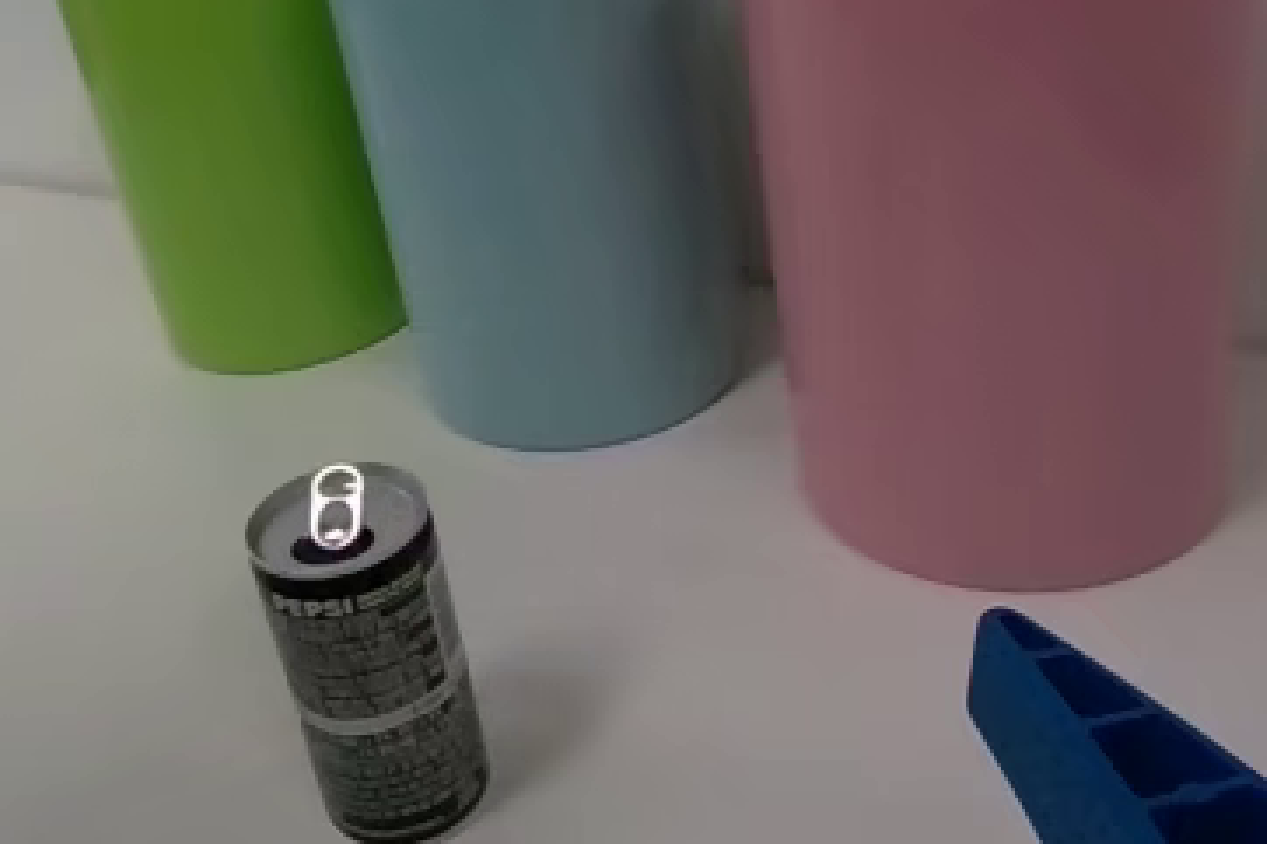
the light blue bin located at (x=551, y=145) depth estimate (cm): 53
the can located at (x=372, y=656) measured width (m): 0.05
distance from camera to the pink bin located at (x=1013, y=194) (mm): 396
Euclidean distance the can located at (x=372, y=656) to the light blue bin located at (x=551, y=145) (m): 0.22
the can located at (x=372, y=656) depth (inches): 15
